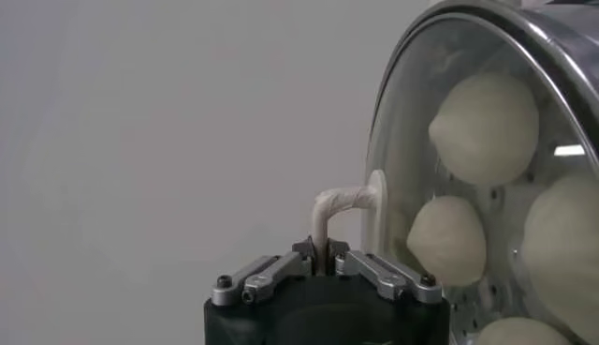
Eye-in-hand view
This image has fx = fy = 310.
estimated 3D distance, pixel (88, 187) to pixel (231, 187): 21 centimetres
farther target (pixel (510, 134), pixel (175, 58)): pixel (175, 58)
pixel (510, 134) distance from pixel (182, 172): 41 centimetres
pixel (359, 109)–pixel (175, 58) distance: 29 centimetres
